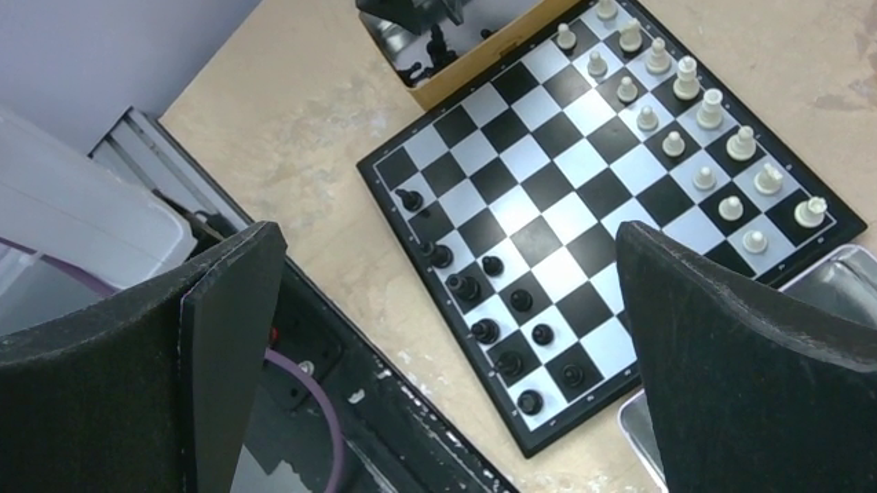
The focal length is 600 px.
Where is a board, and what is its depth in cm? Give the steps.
Position in the image: (530, 163)
Opposite edges: (439, 310), (741, 102)
Size in pixels = sqrt((741 - 439)^2 + (310 - 102)^2) = 367 px
True size ≈ 28.2 cm
Distance from the camera = focal length * true size / size in pixels = 600 * 28.2 / 367 = 46.1 cm
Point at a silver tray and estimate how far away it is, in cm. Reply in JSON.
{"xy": [846, 285], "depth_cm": 40.1}
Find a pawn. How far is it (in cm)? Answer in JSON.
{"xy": [566, 39], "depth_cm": 51.1}
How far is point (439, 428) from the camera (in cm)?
45.3
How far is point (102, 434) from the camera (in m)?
0.07
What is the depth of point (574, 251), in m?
0.45
